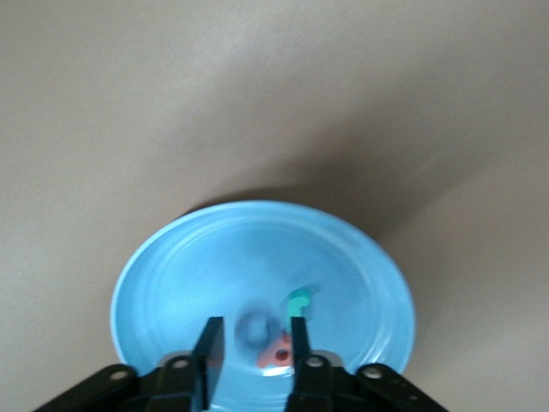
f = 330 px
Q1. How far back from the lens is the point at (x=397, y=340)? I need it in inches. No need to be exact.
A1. 9 inches, roughly.

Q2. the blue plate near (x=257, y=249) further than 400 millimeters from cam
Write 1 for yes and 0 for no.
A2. 0

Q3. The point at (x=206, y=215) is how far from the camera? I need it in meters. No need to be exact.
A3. 0.19 meters from the camera.

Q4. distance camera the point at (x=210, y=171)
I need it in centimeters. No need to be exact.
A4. 20 centimeters.

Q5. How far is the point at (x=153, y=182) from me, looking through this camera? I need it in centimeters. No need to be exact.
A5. About 21 centimeters from the camera.

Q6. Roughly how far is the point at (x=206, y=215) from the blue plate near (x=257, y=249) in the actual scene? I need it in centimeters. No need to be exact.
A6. I'd say 4 centimeters.

